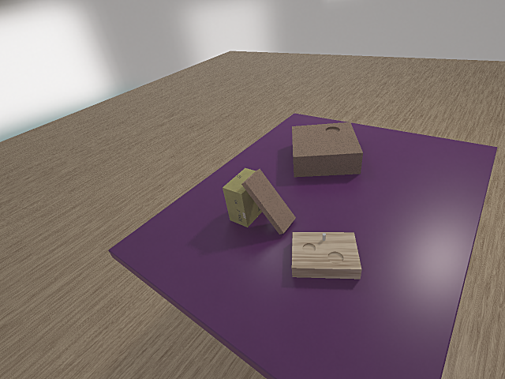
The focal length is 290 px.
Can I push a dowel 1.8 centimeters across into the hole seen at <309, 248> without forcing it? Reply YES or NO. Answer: YES.
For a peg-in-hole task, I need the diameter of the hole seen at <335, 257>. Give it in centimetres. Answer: About 2.9 centimeters.
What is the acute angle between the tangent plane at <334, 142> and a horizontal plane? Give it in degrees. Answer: About 0 degrees.
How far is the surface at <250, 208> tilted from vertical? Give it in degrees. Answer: About 0 degrees.
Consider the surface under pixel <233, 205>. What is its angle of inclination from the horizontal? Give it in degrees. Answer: About 90 degrees.
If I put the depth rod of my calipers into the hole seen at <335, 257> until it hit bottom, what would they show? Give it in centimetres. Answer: About 0.4 centimeters.
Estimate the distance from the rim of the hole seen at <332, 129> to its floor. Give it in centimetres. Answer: About 0.8 centimeters.
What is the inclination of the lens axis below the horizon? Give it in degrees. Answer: About 37 degrees.
